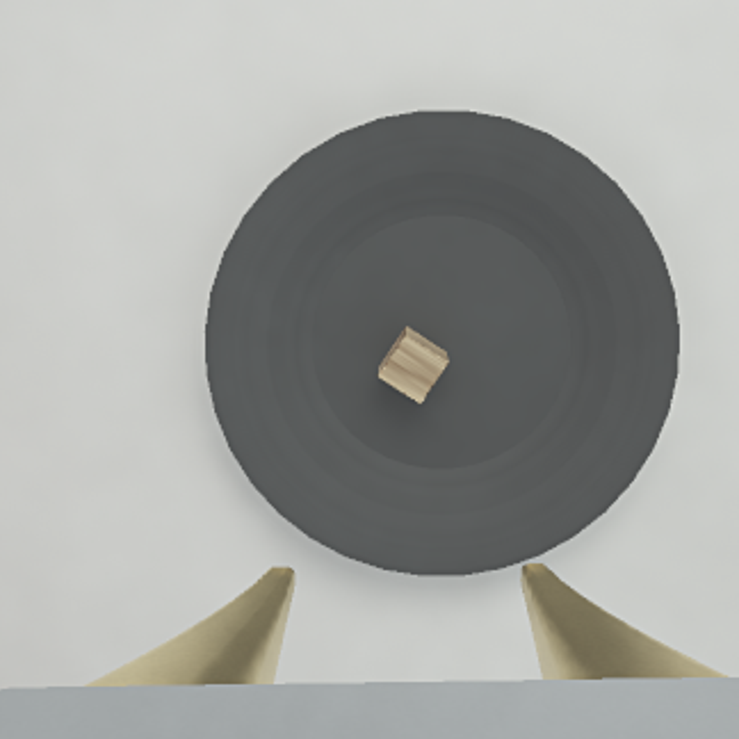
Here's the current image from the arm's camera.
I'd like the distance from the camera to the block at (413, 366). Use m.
approximately 0.331 metres
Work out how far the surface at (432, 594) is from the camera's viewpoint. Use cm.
approximately 38.0 centimetres
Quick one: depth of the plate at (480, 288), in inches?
approximately 13.5 inches
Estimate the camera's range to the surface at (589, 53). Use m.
approximately 0.323 metres
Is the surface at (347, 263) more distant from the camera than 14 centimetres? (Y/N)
Y
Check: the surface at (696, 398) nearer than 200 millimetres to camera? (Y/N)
N
